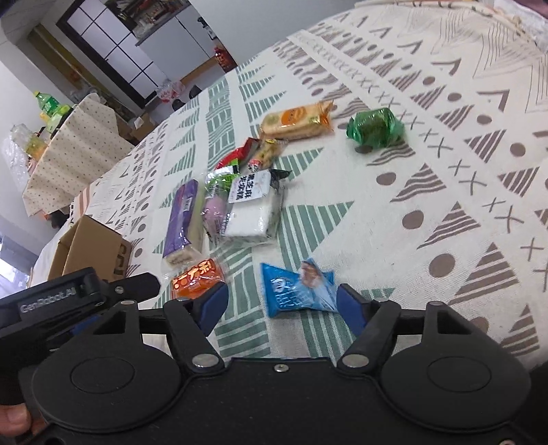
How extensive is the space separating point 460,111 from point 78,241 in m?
0.47

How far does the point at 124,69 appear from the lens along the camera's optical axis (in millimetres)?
2298

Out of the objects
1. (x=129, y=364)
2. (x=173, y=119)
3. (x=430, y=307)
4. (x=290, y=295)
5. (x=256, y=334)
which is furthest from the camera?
(x=173, y=119)

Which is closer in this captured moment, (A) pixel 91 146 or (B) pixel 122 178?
(B) pixel 122 178

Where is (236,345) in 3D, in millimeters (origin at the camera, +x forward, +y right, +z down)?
(193, -37, 100)

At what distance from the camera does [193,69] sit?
7.303 feet

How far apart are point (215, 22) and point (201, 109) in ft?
3.48

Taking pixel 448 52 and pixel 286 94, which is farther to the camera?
pixel 286 94

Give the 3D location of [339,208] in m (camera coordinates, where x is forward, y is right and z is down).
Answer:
(0.208, 0.048, -0.014)

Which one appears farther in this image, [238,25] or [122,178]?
[238,25]

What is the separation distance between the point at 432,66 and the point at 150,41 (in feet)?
8.97

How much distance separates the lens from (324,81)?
1.057 ft

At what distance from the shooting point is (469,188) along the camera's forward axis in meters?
0.15

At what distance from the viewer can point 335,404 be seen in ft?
0.14

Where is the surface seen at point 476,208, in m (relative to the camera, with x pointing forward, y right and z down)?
(0.141, 0.138, -0.012)

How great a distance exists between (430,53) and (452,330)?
0.35 meters

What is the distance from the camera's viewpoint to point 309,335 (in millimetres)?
167

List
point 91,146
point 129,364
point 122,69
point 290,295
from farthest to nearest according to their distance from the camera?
point 122,69
point 91,146
point 290,295
point 129,364

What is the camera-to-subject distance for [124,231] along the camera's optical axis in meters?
0.40

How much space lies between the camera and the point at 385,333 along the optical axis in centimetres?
6.8

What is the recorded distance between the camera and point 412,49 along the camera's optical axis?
0.868 feet

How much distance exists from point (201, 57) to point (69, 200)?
212.5cm

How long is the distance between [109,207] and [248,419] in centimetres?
66.7
